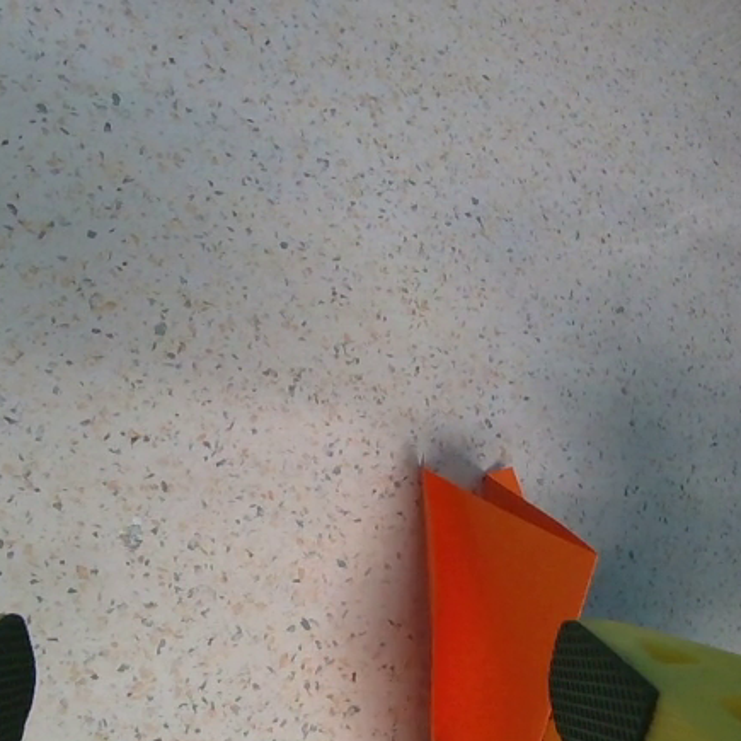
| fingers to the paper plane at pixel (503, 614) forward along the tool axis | 11.0 cm |
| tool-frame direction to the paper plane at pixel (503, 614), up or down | down |
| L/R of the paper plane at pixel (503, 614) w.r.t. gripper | right |
